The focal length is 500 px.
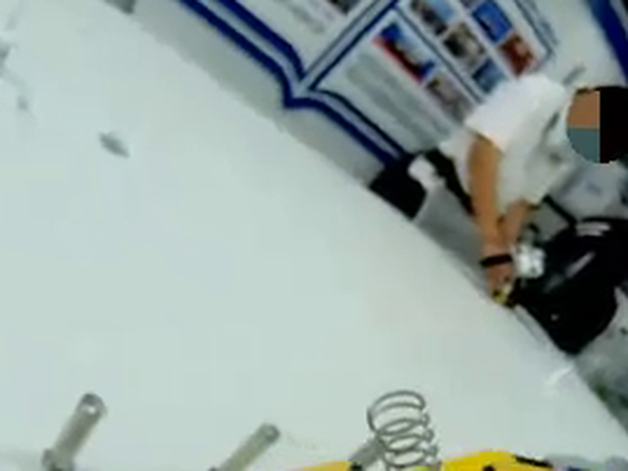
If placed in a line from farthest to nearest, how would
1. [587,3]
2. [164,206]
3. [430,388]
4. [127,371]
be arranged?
[587,3], [430,388], [164,206], [127,371]

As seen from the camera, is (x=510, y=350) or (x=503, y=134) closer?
(x=510, y=350)

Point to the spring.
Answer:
(407, 458)

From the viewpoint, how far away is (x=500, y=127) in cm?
146.9

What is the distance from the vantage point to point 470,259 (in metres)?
1.67

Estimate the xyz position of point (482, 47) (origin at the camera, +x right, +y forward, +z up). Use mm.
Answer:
(883, 2450, 1035)

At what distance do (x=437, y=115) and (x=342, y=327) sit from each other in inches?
91.34

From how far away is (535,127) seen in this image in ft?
4.81

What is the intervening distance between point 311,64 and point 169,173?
1.90m

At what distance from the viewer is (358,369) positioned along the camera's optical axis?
0.51 m

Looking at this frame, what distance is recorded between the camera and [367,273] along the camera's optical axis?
30.75 inches

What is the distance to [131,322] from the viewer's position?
0.33 meters

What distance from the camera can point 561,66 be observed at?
2650 millimetres

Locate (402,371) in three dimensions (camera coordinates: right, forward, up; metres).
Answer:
(0.104, 0.579, -0.166)

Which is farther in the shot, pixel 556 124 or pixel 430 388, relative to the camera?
pixel 556 124

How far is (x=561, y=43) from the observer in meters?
2.55

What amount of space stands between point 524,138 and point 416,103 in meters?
1.17

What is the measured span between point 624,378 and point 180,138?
2752 mm
